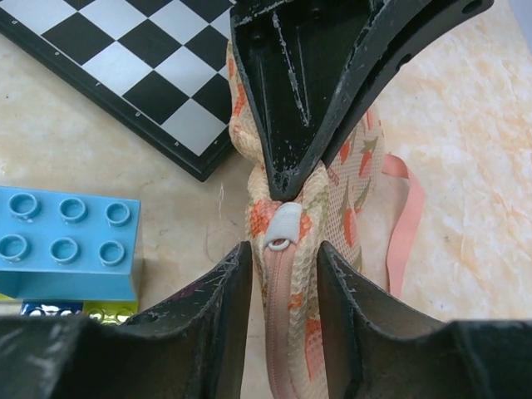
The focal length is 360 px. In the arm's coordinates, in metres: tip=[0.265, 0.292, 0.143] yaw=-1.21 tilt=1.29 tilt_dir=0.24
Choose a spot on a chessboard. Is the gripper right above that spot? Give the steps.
Chessboard: pixel (136, 50)
Going straight down, the gripper lands at: (284, 251)
Offset right in the image ≈ -0.085 m
Offset up in the image ≈ 0.179 m
Image right, in the arm's axes = (cos(yaw), sin(yaw)) = (cos(-1.21), sin(-1.21)) = (0.353, -0.936)
Image up, in the arm's axes = (-sin(yaw), cos(yaw)) = (0.936, 0.353)
Move = offset right × image right + offset up × image up = -0.085 × (0.353, -0.936) + 0.179 × (0.936, 0.353) = (0.138, 0.143) m
New position = tip + move = (0.265, 0.292) + (0.138, 0.143) = (0.403, 0.435) m
Length of the move = √(0.138² + 0.143²) = 0.199 m
Lined up (within 0.02 m)? 0.199 ≥ 0.02, so no
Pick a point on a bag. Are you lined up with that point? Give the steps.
Bag: pixel (290, 226)
Going straight down, the gripper lands at: (284, 251)
Offset right in the image ≈ -0.002 m
Offset up in the image ≈ 0.007 m
Image right, in the arm's axes = (cos(yaw), sin(yaw)) = (cos(-1.21), sin(-1.21)) = (0.353, -0.936)
Image up, in the arm's axes = (-sin(yaw), cos(yaw)) = (0.936, 0.353)
Move = offset right × image right + offset up × image up = -0.002 × (0.353, -0.936) + 0.007 × (0.936, 0.353) = (0.006, 0.004) m
New position = tip + move = (0.265, 0.292) + (0.006, 0.004) = (0.271, 0.296) m
Length of the move = √(0.006² + 0.004²) = 0.007 m
Lined up (within 0.02 m)? 0.007 < 0.02, so yes
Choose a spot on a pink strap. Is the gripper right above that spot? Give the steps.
Pink strap: pixel (396, 168)
Going straight down, the gripper lands at: (284, 251)
Offset right in the image ≈ 0.160 m
Offset up in the image ≈ 0.130 m
Image right, in the arm's axes = (cos(yaw), sin(yaw)) = (cos(-1.21), sin(-1.21)) = (0.353, -0.936)
Image up, in the arm's axes = (-sin(yaw), cos(yaw)) = (0.936, 0.353)
Move = offset right × image right + offset up × image up = 0.160 × (0.353, -0.936) + 0.130 × (0.936, 0.353) = (0.178, -0.104) m
New position = tip + move = (0.265, 0.292) + (0.178, -0.104) = (0.443, 0.188) m
Length of the move = √(0.178² + (-0.104)²) = 0.206 m
Lined up (within 0.02 m)? 0.206 ≥ 0.02, so no
